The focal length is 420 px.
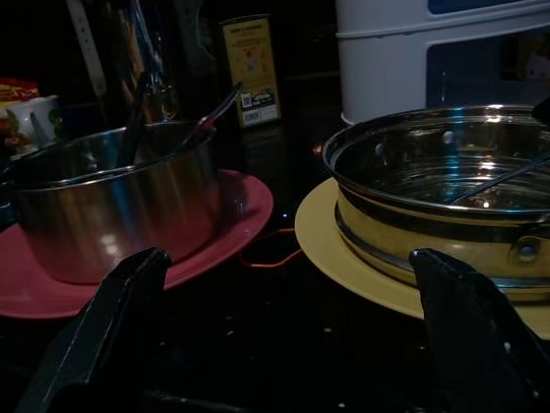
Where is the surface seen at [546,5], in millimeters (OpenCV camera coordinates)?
(238, -177, 375)

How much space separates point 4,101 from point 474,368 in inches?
32.45

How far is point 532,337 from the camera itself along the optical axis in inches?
2.77

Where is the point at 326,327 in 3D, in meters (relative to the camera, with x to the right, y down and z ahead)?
(0.026, 0.060, 0.206)

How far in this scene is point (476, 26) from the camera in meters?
0.377

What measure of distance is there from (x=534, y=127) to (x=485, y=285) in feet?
0.708

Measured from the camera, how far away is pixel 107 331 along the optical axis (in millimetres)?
70

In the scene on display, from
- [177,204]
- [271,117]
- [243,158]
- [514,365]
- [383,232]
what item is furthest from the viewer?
[271,117]

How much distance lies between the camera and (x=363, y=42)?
0.432m

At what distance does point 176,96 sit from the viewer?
52.4 cm

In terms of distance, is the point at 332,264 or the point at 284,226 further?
the point at 284,226

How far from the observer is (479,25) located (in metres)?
0.376

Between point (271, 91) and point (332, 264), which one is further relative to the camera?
point (271, 91)

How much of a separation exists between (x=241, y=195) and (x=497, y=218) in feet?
0.665

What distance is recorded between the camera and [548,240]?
165 millimetres

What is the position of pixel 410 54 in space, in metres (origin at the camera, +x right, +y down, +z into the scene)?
(0.129, -0.146, 0.404)

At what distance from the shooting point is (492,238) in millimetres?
171

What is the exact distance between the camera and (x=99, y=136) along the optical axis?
1.107ft

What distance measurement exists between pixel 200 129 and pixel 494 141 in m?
0.197

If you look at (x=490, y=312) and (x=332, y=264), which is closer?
(x=490, y=312)

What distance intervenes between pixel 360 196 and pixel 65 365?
163mm

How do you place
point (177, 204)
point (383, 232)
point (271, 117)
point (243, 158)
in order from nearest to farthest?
point (383, 232)
point (177, 204)
point (243, 158)
point (271, 117)

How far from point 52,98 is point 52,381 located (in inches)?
26.90
